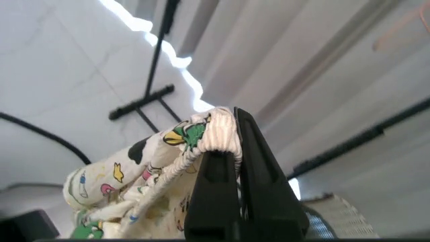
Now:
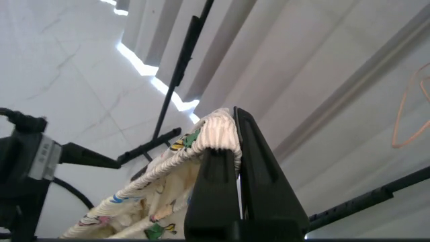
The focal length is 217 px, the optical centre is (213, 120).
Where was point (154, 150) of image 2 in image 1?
[148, 107]
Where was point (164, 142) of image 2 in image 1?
[157, 99]
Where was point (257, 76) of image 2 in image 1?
[252, 24]
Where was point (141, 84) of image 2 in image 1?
[133, 40]
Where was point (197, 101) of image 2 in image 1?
[191, 57]
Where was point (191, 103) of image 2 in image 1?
[185, 59]
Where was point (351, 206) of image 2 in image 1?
[342, 147]
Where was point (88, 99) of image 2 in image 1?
[75, 55]
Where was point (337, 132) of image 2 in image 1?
[333, 81]
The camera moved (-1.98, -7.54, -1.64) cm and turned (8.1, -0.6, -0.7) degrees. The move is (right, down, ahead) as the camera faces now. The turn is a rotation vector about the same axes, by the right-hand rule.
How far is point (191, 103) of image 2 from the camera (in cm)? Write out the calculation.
Match in image 1: (185, 59)
Lens distortion: small
Without the rotation = (185, 59) rotated by (-8.1, 0.6, 0.7) degrees = (189, 91)
Disparity in y = 91 − 103 = -12 px
Pixels from centre = 91 − 120 = -29 px
Depth = (focal length × move down − pixels from centre × move ahead) ÷ disparity = (217 × (-7.54) − (-29) × (-1.64)) ÷ (-12) = (-1636.18 − 47.56) ÷ (-12) = -1683.74 ÷ (-12) = 140.3 cm
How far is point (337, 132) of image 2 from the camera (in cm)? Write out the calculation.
Match in image 1: (333, 81)
Lens distortion: small
Without the rotation = (333, 81) rotated by (-8.1, 0.6, 0.7) degrees = (334, 113)
Disparity in y = 113 − 132 = -19 px
Pixels from centre = 113 − 120 = -7 px
Depth = (focal length × move down − pixels from centre × move ahead) ÷ disparity = (217 × (-7.54) − (-7) × (-1.64)) ÷ (-19) = (-1636.18 − 11.48) ÷ (-19) = -1647.66 ÷ (-19) = 86.7 cm
